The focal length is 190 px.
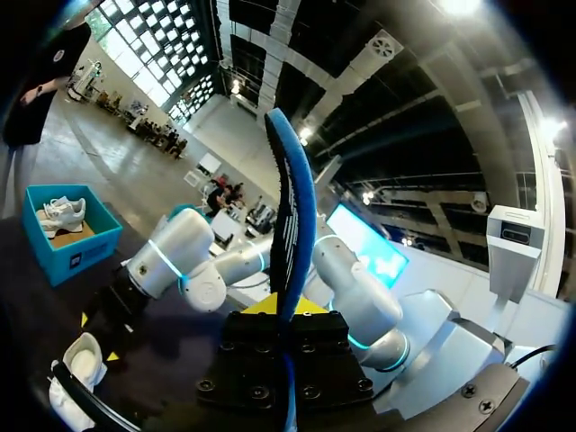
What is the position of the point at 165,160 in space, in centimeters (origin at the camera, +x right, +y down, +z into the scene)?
(-462.1, -227.4, 593.9)

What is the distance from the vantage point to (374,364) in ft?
1.023

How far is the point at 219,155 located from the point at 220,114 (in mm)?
2136

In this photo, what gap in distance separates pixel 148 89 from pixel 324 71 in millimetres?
7038

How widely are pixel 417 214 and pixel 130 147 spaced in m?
10.553

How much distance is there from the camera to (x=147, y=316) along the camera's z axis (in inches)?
17.86

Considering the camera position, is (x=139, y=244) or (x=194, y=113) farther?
(x=194, y=113)

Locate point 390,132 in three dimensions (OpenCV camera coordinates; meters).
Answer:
(2.993, -2.532, 4.499)

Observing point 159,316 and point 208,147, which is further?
point 208,147

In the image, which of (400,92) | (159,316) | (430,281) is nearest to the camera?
(159,316)

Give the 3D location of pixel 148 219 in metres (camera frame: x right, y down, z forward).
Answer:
(-2.238, -0.019, 2.492)

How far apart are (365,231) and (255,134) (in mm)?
7470

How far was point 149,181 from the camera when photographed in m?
3.766

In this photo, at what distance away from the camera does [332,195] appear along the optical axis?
8115mm

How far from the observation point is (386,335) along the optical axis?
0.318 m

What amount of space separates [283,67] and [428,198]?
21.377 feet

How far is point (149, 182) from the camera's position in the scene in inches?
146.83

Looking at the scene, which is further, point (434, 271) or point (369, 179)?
point (369, 179)

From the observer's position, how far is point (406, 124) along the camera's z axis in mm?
3864

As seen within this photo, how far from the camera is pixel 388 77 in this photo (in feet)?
10.201

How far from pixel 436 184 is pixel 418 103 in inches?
101.66

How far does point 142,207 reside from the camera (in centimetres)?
261.6

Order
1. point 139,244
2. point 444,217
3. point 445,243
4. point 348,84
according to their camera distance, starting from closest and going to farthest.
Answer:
point 139,244 < point 348,84 < point 444,217 < point 445,243
